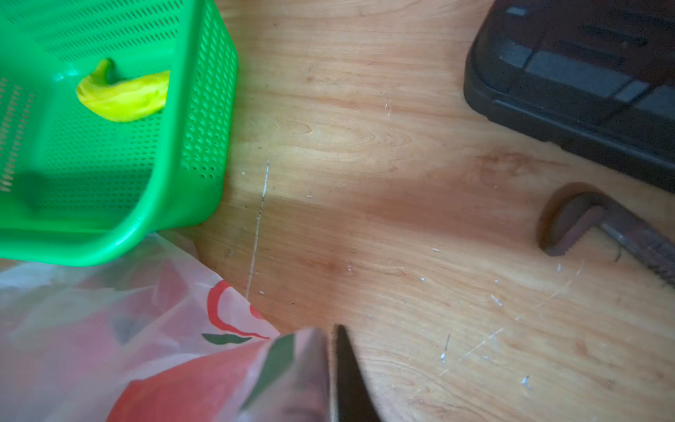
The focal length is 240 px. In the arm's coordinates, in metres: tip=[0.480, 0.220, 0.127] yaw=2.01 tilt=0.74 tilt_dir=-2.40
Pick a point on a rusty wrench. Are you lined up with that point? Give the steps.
Rusty wrench: at (584, 222)
Going straight down, the gripper lands at: (361, 301)
Error right in the picture ≈ 0.151 m
Error up in the picture ≈ 0.052 m
Picture right, in the arm's axes = (cos(yaw), sin(yaw)) = (cos(2.01), sin(2.01)) = (-0.425, 0.905)
Picture up, in the arm's axes = (-sin(yaw), cos(yaw)) = (-0.905, -0.425)
Move = error right · picture right + error up · picture up = 0.151 · (-0.425, 0.905) + 0.052 · (-0.905, -0.425) = (-0.111, 0.115) m
New position = tip + move = (0.480, 0.220) + (-0.111, 0.115) = (0.369, 0.335) m
Distance to move = √((-0.111)² + 0.115²) = 0.160 m
Lined up (within 0.02 m)? 0.160 ≥ 0.02, so no
